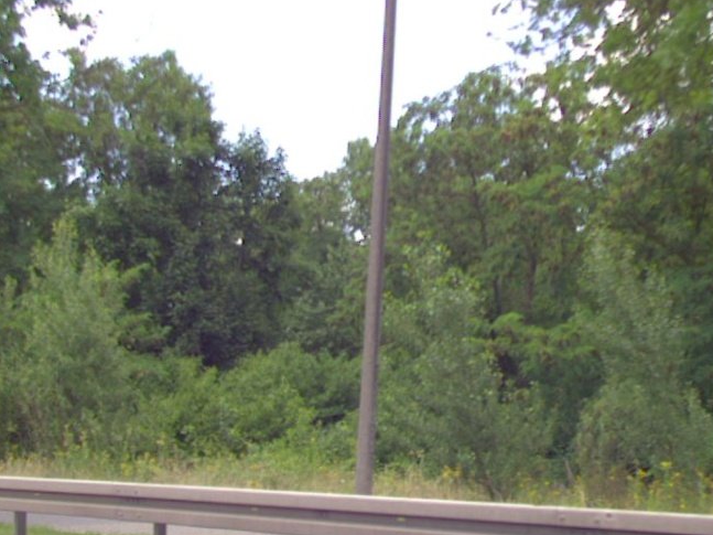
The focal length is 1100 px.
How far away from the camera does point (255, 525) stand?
773 cm

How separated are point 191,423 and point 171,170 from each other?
9213 millimetres

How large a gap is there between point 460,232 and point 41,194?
16.6m

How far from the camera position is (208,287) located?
106 feet

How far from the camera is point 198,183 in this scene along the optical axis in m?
31.5

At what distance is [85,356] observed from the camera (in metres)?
21.8

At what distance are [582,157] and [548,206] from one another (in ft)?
6.54

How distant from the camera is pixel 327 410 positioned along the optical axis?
1058 inches

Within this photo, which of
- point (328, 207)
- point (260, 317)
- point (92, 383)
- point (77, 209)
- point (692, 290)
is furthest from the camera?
point (328, 207)

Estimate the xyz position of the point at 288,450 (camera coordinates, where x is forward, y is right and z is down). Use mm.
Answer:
(22269, -1415, 3652)

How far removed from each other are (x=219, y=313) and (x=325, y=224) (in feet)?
63.7

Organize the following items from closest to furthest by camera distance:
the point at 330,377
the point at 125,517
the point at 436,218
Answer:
the point at 125,517 < the point at 436,218 < the point at 330,377

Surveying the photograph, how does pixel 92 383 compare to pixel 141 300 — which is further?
pixel 141 300

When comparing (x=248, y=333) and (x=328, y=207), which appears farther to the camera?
(x=328, y=207)

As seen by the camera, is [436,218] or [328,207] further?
[328,207]

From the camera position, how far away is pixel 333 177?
50.9 metres

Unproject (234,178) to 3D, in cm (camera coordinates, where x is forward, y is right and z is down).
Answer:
(3289, -365, -255)

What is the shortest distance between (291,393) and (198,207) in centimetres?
1235

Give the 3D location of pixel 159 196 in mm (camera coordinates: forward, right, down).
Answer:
(31076, -5582, -1901)

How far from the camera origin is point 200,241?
3156 cm

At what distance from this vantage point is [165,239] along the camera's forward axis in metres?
30.8

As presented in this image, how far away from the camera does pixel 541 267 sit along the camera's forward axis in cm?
2674

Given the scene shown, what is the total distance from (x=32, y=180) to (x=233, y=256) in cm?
847
